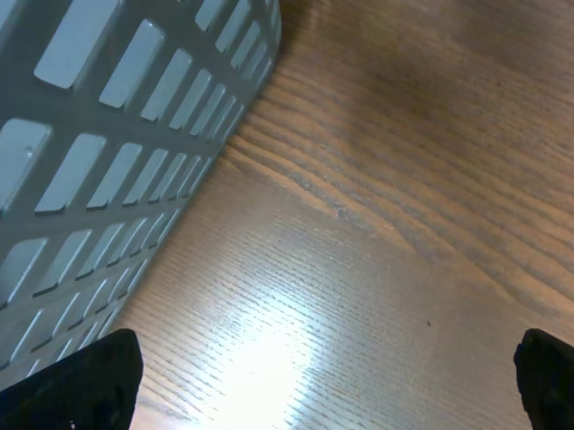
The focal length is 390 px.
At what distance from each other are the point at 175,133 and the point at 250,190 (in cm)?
12.1

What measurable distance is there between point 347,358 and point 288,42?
0.758 feet

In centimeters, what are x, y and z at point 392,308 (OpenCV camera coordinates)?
(7.5, 6.7, 26.9)

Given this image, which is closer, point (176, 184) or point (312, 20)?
point (176, 184)

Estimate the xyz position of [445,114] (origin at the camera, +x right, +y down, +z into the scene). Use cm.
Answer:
(11.0, -7.0, 25.9)

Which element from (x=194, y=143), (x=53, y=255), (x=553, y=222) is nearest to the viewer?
(x=53, y=255)

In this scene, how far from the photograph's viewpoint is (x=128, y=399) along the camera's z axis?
9.7cm

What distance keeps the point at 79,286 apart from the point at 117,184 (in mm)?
57

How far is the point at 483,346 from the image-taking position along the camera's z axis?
258mm

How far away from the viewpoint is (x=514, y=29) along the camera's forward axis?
0.249m

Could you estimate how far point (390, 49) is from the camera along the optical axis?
265mm

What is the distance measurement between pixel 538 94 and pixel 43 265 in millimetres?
292

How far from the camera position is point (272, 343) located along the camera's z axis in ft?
0.939

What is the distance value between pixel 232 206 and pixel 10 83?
20.6cm

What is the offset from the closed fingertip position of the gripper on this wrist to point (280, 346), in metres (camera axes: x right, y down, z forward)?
(-0.013, 0.063, 0.190)

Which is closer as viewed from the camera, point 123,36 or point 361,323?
point 123,36

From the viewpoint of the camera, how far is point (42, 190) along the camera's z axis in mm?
114

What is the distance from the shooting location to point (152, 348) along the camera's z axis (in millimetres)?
304

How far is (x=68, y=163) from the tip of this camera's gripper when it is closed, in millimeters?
88

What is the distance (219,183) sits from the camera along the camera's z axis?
11.43 inches

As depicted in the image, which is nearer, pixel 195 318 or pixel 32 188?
pixel 32 188

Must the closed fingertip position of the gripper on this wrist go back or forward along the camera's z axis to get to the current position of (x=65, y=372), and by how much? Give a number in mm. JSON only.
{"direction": "back", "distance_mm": 18}

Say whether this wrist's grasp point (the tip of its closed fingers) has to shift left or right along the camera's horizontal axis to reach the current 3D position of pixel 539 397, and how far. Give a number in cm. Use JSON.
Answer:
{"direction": "right", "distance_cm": 4.5}

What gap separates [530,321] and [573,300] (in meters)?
0.032

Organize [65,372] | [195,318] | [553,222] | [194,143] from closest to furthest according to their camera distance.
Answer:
1. [65,372]
2. [194,143]
3. [553,222]
4. [195,318]

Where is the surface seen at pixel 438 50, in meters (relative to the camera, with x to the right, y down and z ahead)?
(0.105, -0.114, 0.259)

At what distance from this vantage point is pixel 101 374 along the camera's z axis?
3.37 inches
